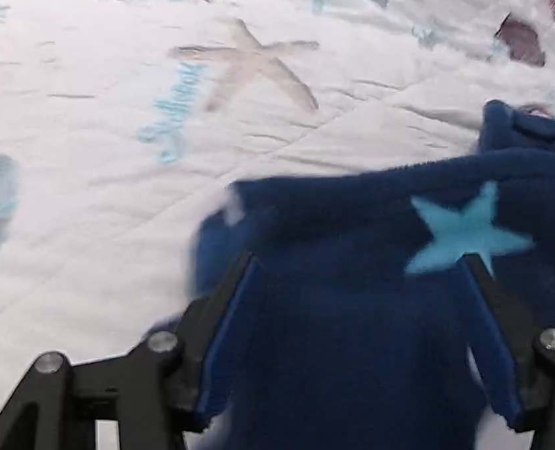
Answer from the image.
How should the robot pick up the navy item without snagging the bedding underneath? Pinch a raised fold or edge of the navy fabric gently and lift it straight up, away from the quilt.
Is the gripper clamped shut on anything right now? No, its jaws are open and spread apart over the navy fabric, without visibly clamping anything.
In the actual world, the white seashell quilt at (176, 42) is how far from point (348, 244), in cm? 19.3 cm
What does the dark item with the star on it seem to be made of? It looks like a soft, fleecy fabric.
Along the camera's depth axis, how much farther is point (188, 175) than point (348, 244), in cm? 3.7 cm
